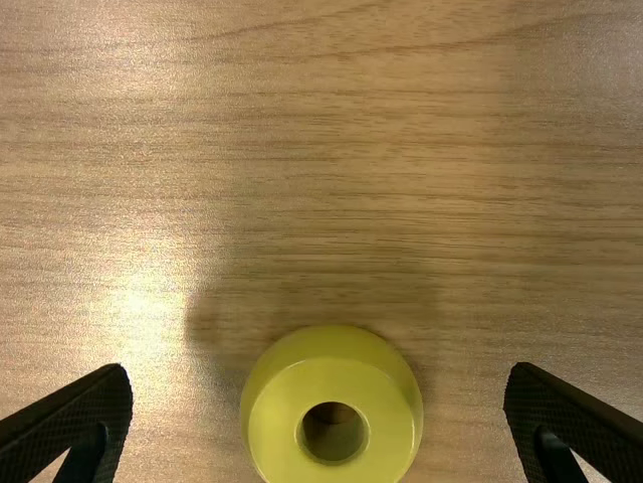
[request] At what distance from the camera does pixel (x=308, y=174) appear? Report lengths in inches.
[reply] 4.3 in.
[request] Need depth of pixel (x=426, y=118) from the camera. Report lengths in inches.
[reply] It's 4.1 in away.
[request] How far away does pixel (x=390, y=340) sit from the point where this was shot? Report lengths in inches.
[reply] Depth: 4.5 in.
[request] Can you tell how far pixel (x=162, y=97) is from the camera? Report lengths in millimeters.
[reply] 106 mm, roughly.
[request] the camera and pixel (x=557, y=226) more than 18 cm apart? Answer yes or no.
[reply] No.
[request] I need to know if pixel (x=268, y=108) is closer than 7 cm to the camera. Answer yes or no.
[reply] No.
